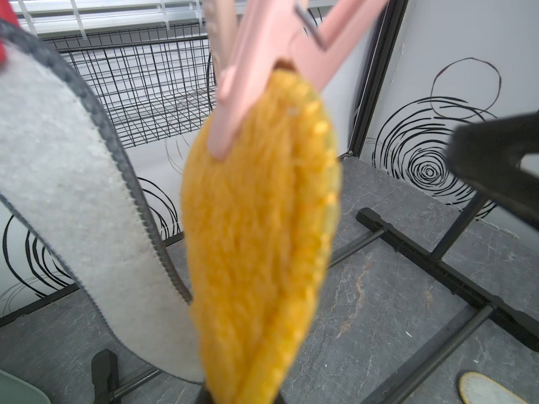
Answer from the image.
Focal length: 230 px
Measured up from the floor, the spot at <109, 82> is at 31.4 centimetres.
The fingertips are 30.0 centimetres off the floor.
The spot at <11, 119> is 37.9 centimetres above the floor.
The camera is 40.1 centimetres above the floor.
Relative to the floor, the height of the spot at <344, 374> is 0.0 centimetres.
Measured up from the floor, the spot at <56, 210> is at 35.5 centimetres.
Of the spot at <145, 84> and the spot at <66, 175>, the spot at <66, 175> is higher.
